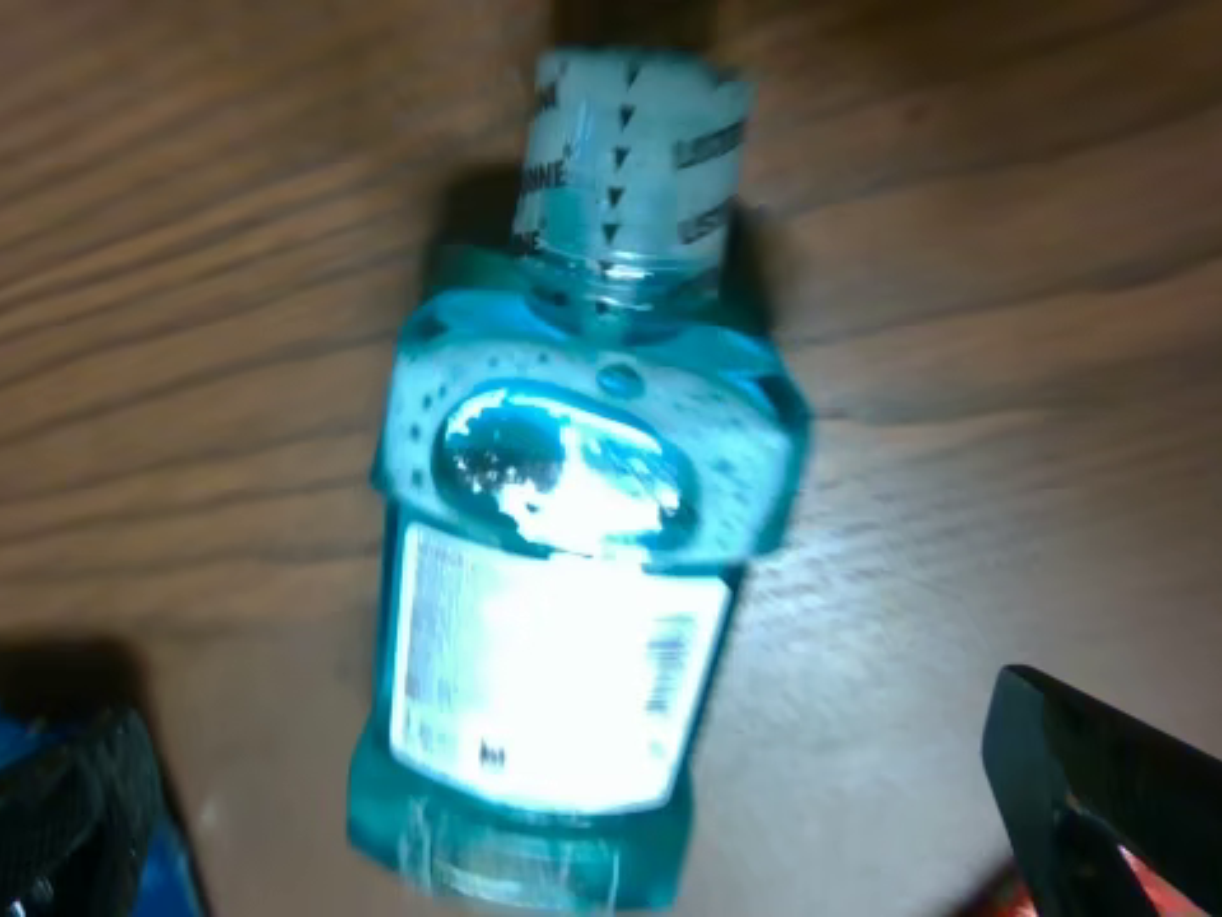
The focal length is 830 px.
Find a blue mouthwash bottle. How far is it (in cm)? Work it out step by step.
Location: (591, 457)
Edge pixels: (382, 439), (784, 518)
Size in pixels = sqrt((784 - 382)^2 + (518 - 439)^2) = 410 px
Physical size ≈ 6.6 cm
Distance from the camera = focal length * physical size / size in pixels = 830 * 6.6 / 410 = 13.4 cm
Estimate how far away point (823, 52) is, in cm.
13.5
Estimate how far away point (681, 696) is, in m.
0.149
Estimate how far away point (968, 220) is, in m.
0.143
